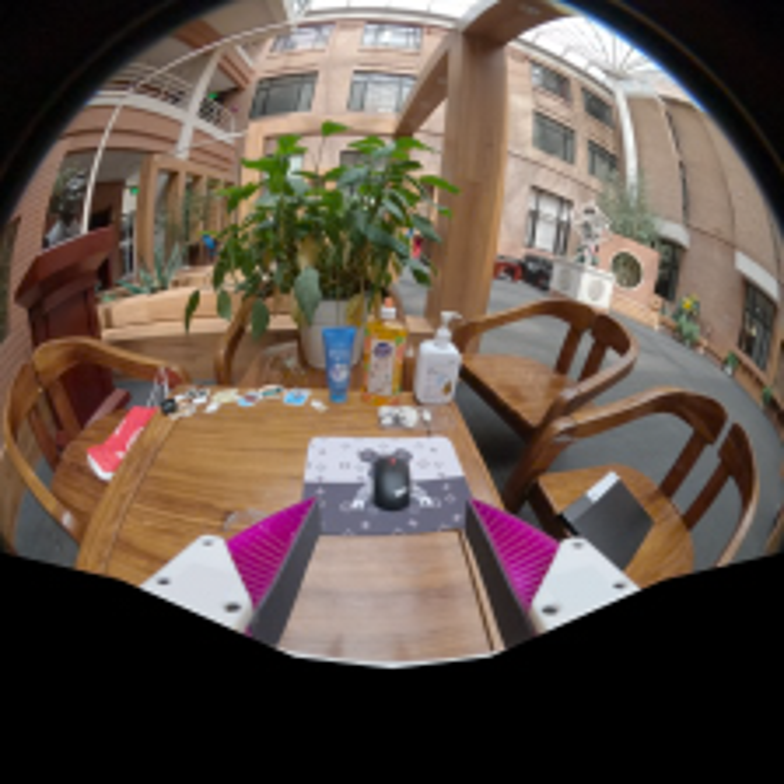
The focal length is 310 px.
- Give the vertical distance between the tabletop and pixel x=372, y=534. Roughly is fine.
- 0 centimetres
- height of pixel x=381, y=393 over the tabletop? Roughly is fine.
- 3 centimetres
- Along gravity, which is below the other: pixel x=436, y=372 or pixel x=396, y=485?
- pixel x=396, y=485
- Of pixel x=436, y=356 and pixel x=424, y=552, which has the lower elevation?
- pixel x=424, y=552
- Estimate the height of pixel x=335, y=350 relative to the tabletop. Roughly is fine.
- 11 centimetres
